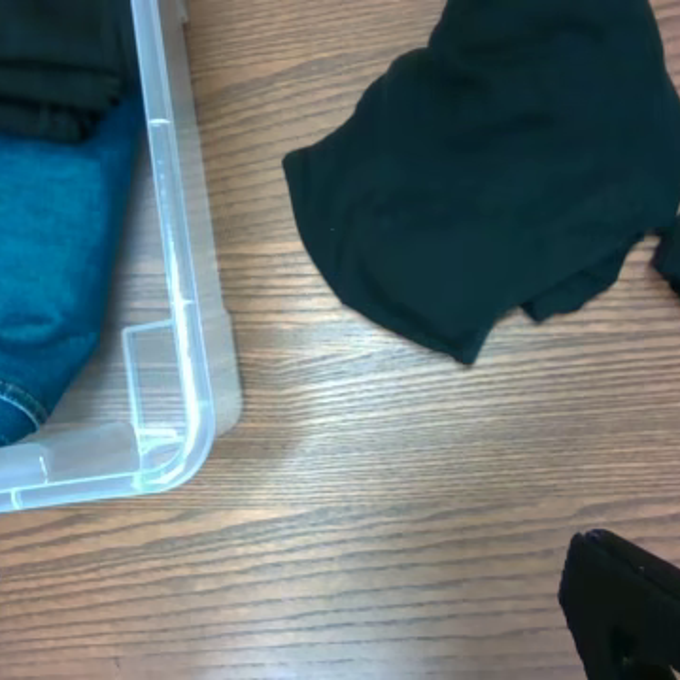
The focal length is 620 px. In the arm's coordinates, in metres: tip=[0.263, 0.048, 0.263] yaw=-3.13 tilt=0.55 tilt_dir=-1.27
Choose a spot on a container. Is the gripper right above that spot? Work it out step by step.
Container: pixel (150, 407)
Going straight down, the gripper lands at: (358, 443)
Offset right in the image: about -0.130 m
Offset up in the image: about 0.021 m
Image right, in the arm's axes = (cos(yaw), sin(yaw)) = (cos(-3.13), sin(-3.13)) = (-1.000, -0.012)
Image up, in the arm's axes = (-sin(yaw), cos(yaw)) = (0.012, -1.000)
Move = offset right * image right + offset up * image up = -0.130 * (-1.000, -0.012) + 0.021 * (0.012, -1.000) = (0.130, -0.019) m
New position = tip + move = (0.263, 0.048) + (0.130, -0.019) = (0.393, 0.029) m
Distance to move = sqrt(0.130^2 + (-0.019)^2) = 0.131 m
Lined up (within 0.02 m)? 0.131 >= 0.02, so no
